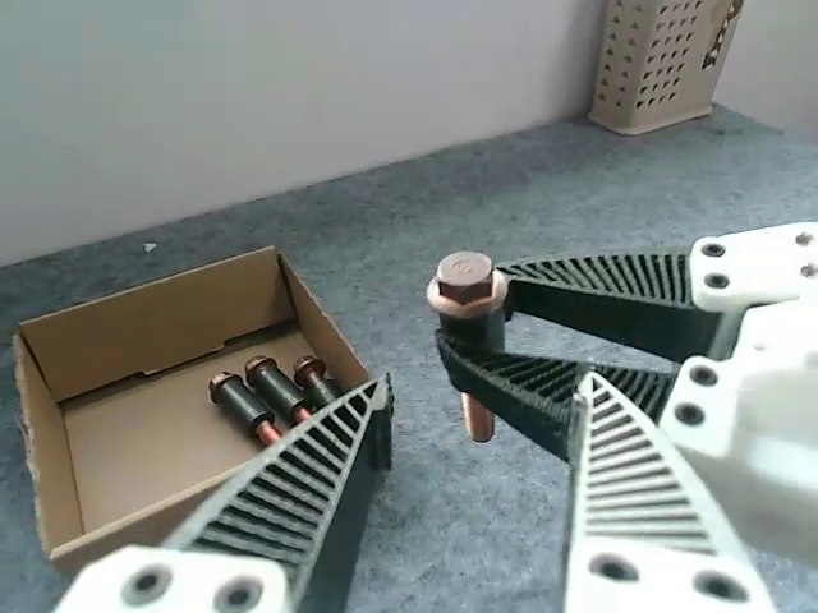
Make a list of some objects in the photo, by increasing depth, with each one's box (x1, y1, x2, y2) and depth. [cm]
- brown cardboard box: [15, 248, 368, 573], 31.6 cm
- beige plastic basket: [589, 0, 744, 135], 59.4 cm

